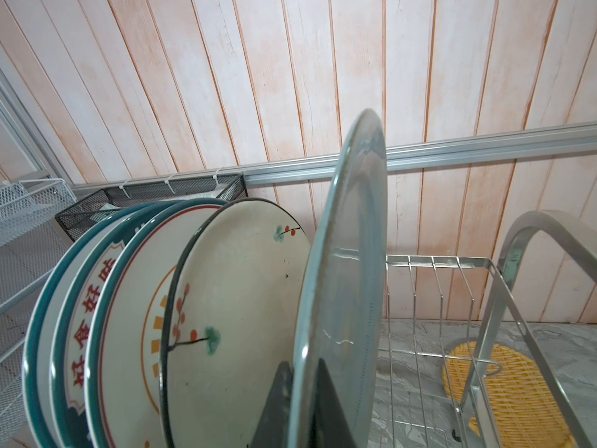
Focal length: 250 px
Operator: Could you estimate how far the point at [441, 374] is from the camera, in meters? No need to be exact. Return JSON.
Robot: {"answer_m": 0.47}
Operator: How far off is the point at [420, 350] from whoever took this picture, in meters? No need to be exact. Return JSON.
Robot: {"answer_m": 0.52}
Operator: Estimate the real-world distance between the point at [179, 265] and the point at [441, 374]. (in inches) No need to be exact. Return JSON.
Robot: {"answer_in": 22}
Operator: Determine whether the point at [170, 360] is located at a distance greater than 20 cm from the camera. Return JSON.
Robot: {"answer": false}
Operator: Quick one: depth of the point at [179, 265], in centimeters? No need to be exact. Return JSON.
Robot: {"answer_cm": 12}
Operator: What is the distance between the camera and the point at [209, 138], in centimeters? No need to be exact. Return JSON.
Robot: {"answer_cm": 50}
